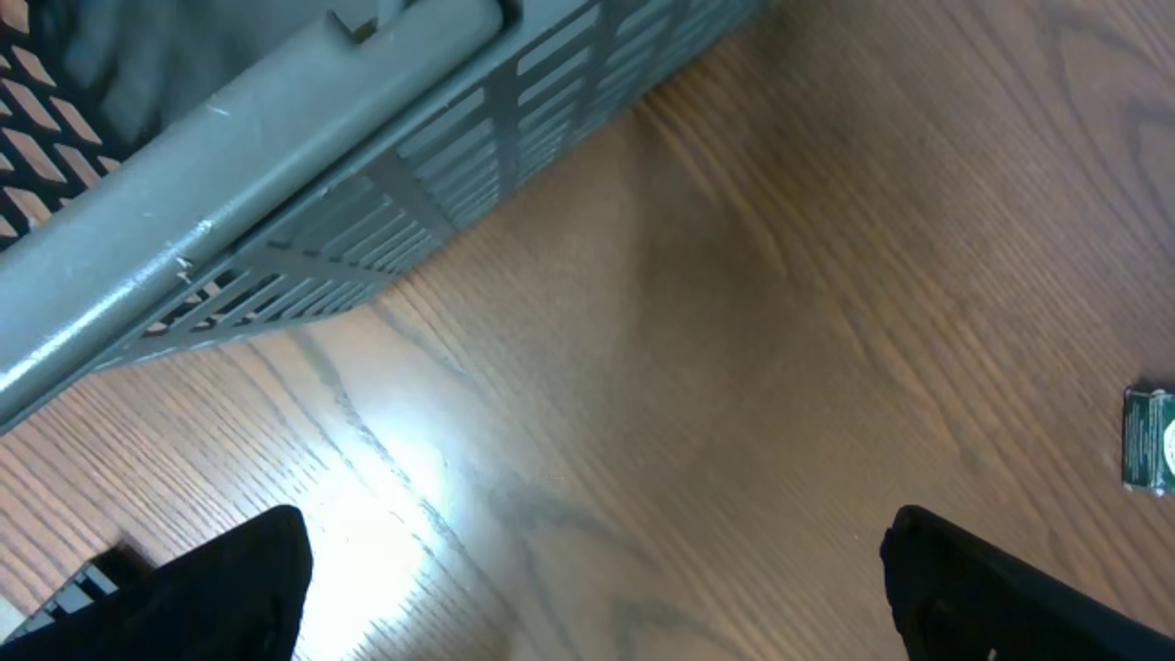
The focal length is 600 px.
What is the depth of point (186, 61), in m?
0.324
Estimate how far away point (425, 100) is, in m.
0.121
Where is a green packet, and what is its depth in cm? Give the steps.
Location: (1148, 410)
Opposite edges: (1148, 388), (1148, 487)
Span in pixels = 487 - 388 = 99 px
Actual span ≈ 6.3 cm
Distance = focal length × actual span / span in pixels = 600 × 6.3 / 99 = 38.2 cm
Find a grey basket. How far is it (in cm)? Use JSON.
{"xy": [349, 155], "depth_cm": 12.2}
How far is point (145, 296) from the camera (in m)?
0.108
